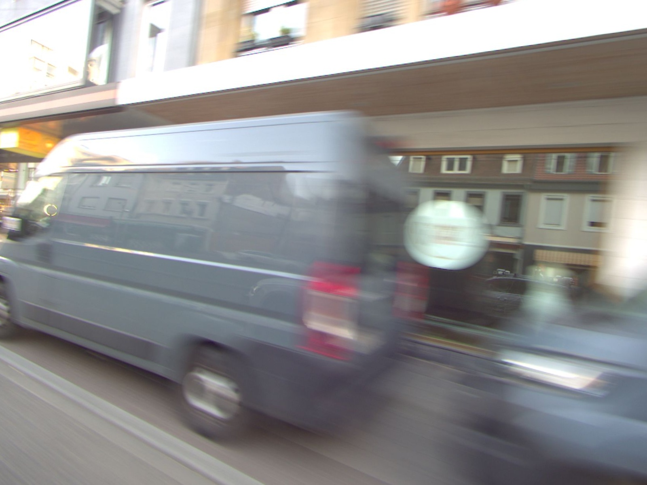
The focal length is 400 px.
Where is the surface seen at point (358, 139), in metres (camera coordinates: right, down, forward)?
(0.25, -0.70, 2.88)

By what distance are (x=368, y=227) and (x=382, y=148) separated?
2.41 ft

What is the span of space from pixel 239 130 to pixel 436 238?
160 inches

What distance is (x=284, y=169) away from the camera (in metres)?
2.77

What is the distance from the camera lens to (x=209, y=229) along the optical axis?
298 centimetres

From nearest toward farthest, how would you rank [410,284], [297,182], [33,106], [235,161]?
[297,182], [235,161], [410,284], [33,106]

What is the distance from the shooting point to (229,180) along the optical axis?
298 cm

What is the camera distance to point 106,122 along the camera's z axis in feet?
27.8

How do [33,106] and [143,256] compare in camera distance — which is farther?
[33,106]

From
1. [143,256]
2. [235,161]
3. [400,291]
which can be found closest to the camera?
[235,161]

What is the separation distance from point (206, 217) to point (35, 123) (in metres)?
8.96

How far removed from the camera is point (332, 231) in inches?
100

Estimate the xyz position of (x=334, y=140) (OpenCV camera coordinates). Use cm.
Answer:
(7, -65, 266)

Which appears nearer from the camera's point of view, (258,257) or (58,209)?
(258,257)

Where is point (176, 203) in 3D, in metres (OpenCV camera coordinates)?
(-1.18, -0.31, 3.19)

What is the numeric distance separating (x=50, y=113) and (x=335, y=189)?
28.3 ft

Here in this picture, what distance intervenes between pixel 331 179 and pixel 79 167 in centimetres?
280

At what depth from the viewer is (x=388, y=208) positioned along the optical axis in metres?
3.48

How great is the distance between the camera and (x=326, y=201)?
8.47 feet

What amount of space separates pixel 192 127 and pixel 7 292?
3.18 meters

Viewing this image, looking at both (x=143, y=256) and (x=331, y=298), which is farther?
(x=143, y=256)

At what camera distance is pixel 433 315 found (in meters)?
11.6

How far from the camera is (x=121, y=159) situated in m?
3.61
